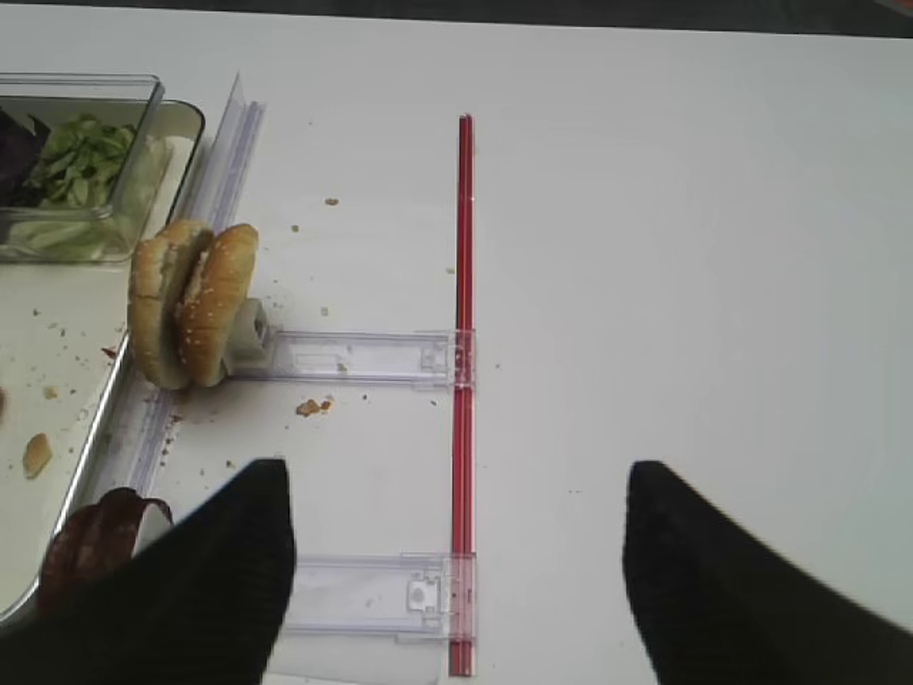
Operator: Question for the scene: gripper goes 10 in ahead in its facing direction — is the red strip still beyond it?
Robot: no
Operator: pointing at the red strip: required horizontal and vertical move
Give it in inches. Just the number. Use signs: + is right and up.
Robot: +0.1, -7.0
